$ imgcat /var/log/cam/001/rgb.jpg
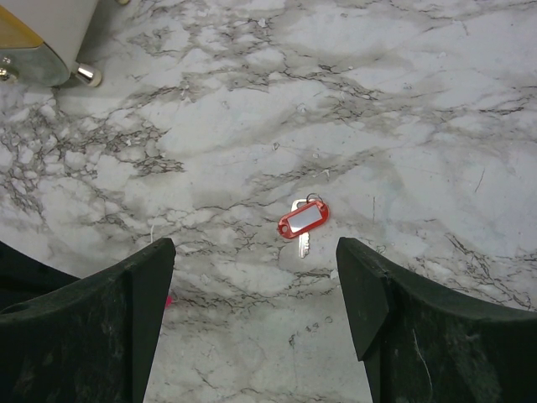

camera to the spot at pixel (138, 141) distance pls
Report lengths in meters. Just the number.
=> 0.385
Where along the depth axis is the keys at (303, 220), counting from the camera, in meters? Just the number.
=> 0.295
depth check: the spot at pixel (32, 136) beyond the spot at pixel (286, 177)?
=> Yes.
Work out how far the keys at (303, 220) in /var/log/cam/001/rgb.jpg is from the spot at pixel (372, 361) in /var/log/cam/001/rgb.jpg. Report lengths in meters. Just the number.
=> 0.194
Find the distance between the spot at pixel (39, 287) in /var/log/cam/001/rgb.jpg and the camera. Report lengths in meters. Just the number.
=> 0.222
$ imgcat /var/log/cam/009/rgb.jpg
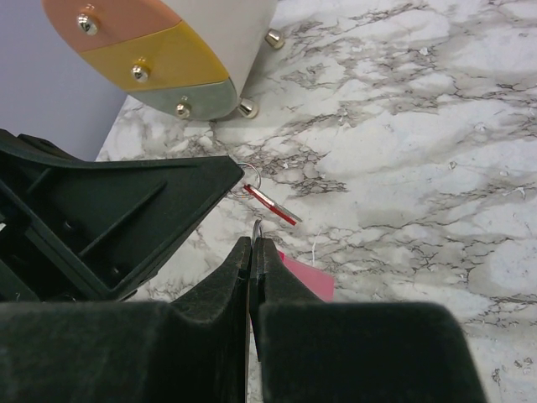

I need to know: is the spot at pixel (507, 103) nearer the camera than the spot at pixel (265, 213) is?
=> Yes.
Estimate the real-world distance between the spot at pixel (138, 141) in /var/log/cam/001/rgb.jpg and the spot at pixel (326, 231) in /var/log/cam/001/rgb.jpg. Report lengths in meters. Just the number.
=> 0.245
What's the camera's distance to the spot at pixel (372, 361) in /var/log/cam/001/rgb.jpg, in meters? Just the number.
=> 0.104
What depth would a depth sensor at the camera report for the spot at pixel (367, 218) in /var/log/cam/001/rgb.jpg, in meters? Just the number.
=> 0.280
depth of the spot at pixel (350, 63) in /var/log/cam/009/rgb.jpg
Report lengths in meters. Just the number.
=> 0.425
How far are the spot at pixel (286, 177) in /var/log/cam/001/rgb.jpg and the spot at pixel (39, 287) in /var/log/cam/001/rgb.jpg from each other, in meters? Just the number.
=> 0.211
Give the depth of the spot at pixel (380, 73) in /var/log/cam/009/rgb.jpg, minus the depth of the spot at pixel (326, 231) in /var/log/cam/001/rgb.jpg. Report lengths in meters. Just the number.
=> 0.105
